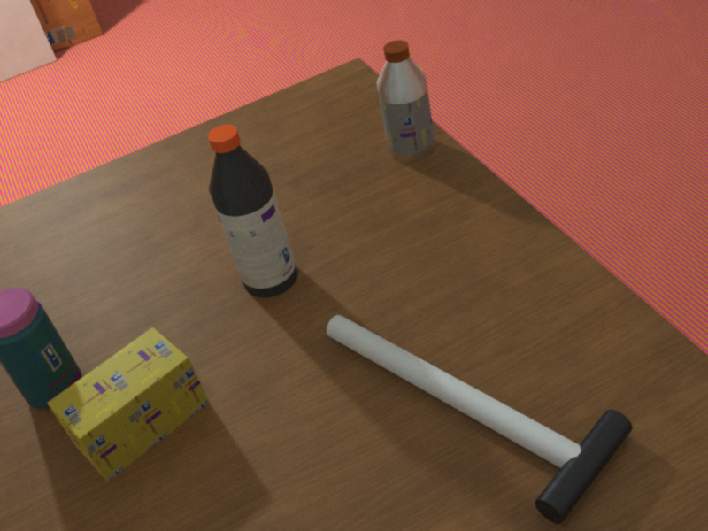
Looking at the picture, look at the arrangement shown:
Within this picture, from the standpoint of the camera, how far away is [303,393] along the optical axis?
2.846 feet

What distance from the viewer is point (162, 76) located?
9.031ft

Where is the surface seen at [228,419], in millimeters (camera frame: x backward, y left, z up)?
(-860, 123, -152)

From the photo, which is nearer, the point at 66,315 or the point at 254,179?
the point at 254,179

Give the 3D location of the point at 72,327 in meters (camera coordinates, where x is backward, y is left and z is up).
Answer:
(-1.000, 0.323, -0.070)

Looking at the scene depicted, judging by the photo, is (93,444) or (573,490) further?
(93,444)

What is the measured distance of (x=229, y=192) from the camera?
883mm

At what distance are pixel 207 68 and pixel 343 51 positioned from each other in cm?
43.6

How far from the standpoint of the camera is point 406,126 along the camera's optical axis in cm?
107.6

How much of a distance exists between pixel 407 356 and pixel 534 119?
1.520 meters

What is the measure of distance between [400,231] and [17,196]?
169.4 cm

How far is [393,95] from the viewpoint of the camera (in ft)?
3.436

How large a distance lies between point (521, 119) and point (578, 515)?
164.6cm

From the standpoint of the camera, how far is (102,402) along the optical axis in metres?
0.811

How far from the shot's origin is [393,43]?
104.1 cm

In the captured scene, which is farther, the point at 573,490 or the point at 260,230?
the point at 260,230

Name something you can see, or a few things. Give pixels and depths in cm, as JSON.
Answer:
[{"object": "hammer", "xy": [501, 419], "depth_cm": 77.4}, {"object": "bottle", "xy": [405, 105], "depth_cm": 105.5}]

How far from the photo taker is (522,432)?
29.97 inches
